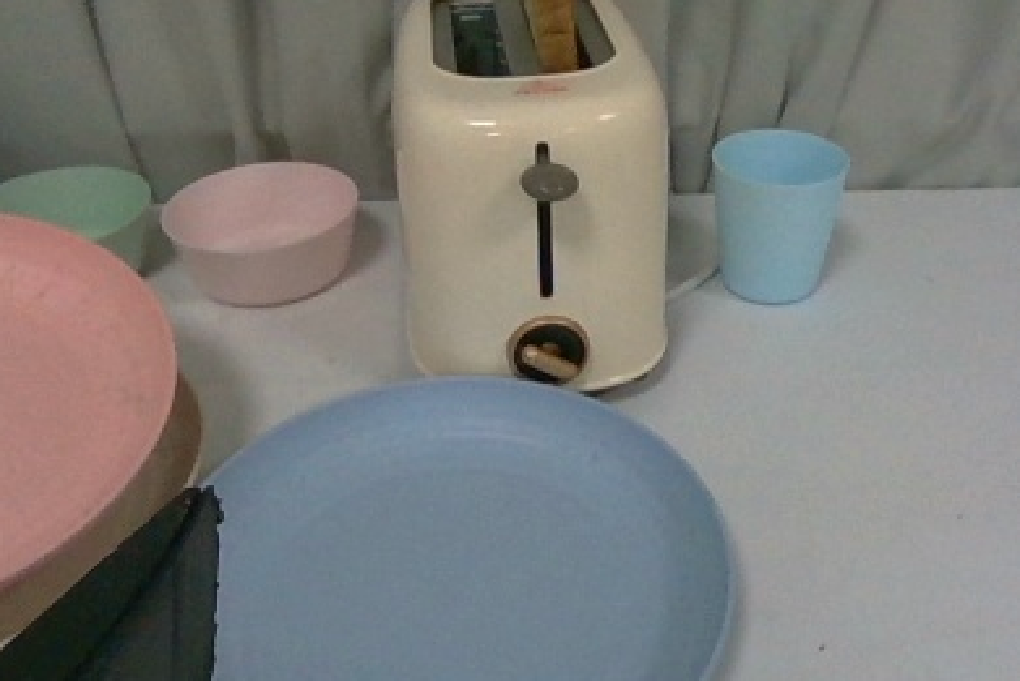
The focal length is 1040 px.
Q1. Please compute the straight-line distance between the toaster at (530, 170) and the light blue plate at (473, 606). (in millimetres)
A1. About 180 millimetres

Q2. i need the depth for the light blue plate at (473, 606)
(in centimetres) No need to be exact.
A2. About 41 centimetres

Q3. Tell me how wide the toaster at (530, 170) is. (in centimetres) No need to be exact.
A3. About 13 centimetres

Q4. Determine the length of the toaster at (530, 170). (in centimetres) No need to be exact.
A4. About 18 centimetres

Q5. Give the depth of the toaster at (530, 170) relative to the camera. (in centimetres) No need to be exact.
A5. About 45 centimetres

